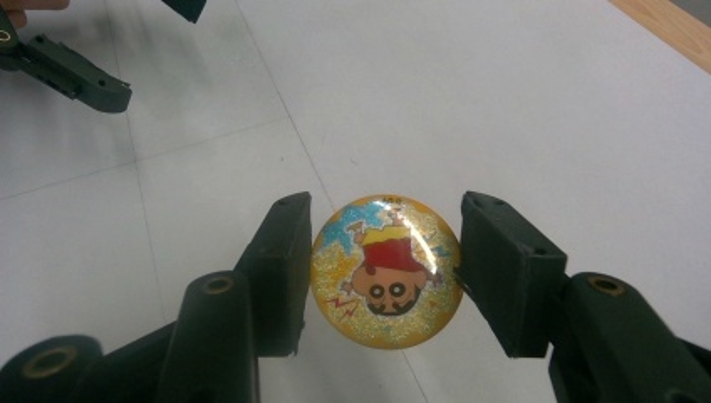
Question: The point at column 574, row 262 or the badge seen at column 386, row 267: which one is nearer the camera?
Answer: the badge seen at column 386, row 267

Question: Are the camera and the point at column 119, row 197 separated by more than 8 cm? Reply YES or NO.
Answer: YES

